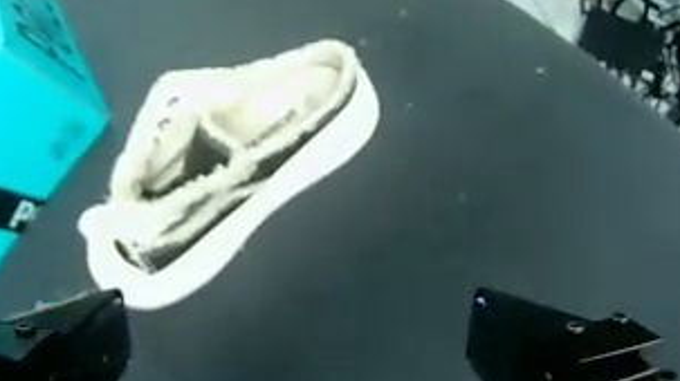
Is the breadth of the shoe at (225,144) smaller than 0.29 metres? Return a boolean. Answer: true
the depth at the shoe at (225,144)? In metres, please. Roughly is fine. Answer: approx. 0.30 metres
